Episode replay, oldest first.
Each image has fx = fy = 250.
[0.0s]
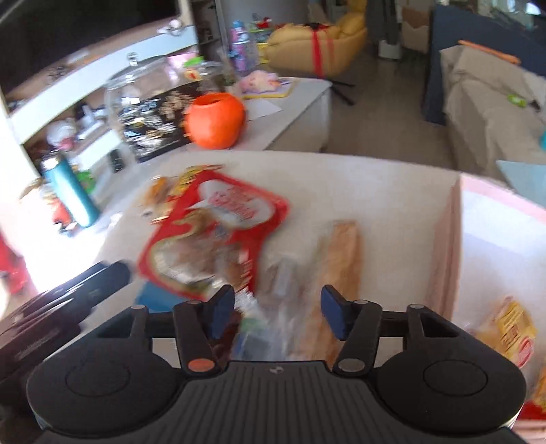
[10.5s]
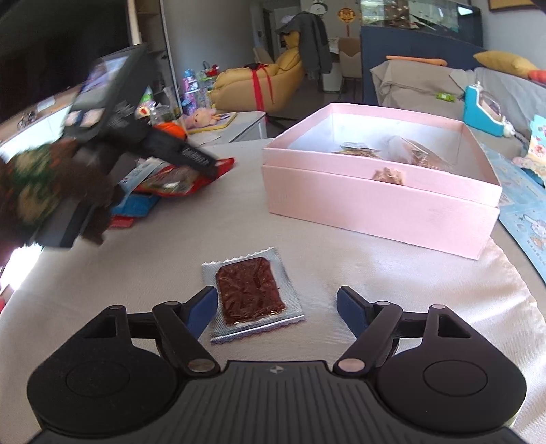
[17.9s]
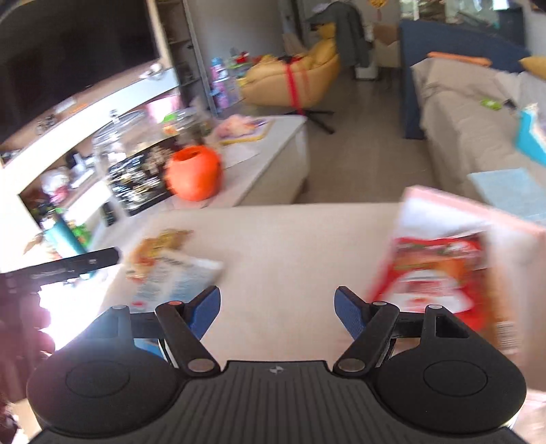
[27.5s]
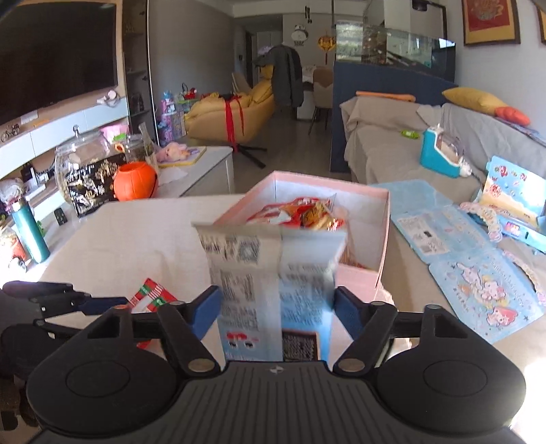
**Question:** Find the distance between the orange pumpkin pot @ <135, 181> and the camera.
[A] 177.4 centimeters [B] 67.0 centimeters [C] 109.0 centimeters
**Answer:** [B]

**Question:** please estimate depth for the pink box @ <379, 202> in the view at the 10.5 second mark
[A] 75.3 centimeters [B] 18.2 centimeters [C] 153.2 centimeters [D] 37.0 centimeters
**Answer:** [B]

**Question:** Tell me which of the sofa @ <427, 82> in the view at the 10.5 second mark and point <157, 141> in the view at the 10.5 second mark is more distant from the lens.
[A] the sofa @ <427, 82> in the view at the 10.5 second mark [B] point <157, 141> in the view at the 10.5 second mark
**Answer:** [A]

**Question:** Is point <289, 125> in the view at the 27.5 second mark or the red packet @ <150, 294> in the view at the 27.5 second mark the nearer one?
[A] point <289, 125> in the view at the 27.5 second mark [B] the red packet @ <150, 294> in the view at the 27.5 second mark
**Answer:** [B]

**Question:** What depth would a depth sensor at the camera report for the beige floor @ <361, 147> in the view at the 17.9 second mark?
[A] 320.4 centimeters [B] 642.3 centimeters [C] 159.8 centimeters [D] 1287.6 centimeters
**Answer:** [C]

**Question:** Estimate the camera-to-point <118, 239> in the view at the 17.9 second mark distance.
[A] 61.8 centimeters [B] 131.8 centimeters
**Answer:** [A]

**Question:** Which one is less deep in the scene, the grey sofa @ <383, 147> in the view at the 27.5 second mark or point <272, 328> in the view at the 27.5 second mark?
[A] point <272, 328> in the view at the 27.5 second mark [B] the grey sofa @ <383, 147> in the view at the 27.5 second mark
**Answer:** [A]

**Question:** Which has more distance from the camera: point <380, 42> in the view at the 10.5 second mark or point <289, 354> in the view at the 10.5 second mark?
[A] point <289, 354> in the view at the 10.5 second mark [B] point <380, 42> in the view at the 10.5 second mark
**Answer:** [B]

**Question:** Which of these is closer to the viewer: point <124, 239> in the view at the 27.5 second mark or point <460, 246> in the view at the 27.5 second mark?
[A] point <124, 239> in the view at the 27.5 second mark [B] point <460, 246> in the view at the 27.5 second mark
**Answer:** [A]

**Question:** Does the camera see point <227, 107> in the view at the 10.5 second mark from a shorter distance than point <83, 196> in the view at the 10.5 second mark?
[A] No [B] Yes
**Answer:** [A]

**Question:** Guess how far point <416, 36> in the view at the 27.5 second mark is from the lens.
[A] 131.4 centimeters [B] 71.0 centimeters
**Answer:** [A]

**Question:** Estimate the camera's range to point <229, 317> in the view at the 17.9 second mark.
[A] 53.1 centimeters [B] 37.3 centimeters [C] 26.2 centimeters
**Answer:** [C]

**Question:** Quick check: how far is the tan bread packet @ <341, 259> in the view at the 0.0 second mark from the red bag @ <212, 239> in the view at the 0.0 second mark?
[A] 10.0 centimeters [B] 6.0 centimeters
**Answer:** [A]

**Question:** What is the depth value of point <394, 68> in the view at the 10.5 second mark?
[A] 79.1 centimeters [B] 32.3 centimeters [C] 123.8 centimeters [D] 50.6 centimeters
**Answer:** [C]

